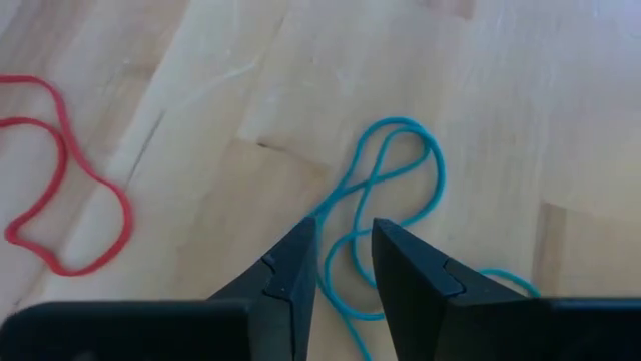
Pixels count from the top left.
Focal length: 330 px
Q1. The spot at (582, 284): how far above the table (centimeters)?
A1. 0.0 cm

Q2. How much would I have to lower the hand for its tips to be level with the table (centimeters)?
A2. 2.1 cm

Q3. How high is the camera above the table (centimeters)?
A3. 13.1 cm

